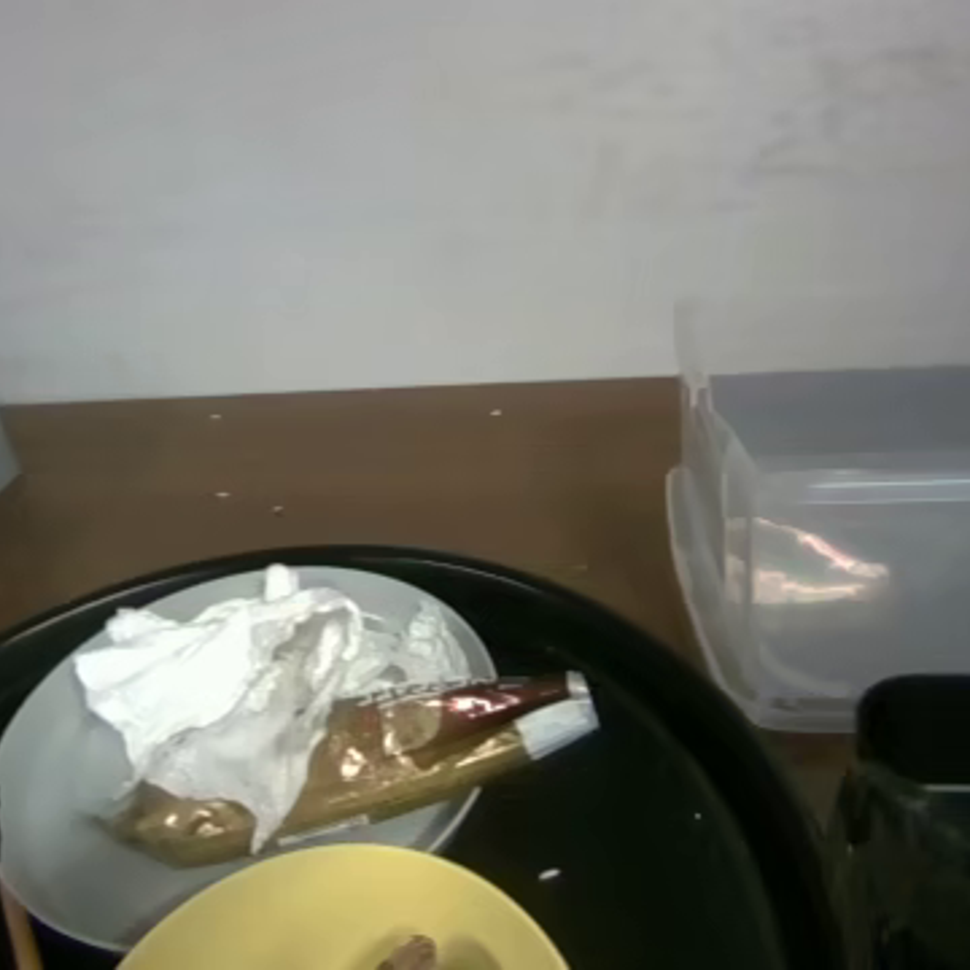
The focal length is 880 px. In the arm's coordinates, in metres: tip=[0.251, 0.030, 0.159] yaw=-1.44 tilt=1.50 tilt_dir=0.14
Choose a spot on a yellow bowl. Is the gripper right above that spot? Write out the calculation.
Yellow bowl: pixel (316, 912)
Where the gripper would land: below the image
Offset right in the image ~ -0.038 m
Offset up in the image ~ 0.079 m
Image right, in the arm's axes = (cos(yaw), sin(yaw)) = (cos(-1.44), sin(-1.44)) = (0.130, -0.991)
Image up, in the arm's axes = (-sin(yaw), cos(yaw)) = (0.991, 0.130)
Move = offset right * image right + offset up * image up = -0.038 * (0.130, -0.991) + 0.079 * (0.991, 0.130) = (0.073, 0.048) m
Goal = tip + move = (0.251, 0.030) + (0.073, 0.048) = (0.324, 0.078) m
Distance to move = sqrt(0.073**2 + 0.048**2) = 0.087 m
Lined up (within 0.02 m)? 0.087 >= 0.02, so no
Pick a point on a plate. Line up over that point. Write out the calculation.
Plate: pixel (95, 887)
Where the gripper would land: below the image
Offset right in the image ~ -0.122 m
Offset up in the image ~ 0.118 m
Image right, in the arm's axes = (cos(yaw), sin(yaw)) = (cos(-1.44), sin(-1.44)) = (0.130, -0.991)
Image up, in the arm's axes = (-sin(yaw), cos(yaw)) = (0.991, 0.130)
Move = offset right * image right + offset up * image up = -0.122 * (0.130, -0.991) + 0.118 * (0.991, 0.130) = (0.101, 0.136) m
Goal = tip + move = (0.251, 0.030) + (0.101, 0.136) = (0.352, 0.166) m
Distance to move = sqrt(0.101**2 + 0.136**2) = 0.169 m
Lined up before moving (within 0.02 m)? 0.169 >= 0.02, so no
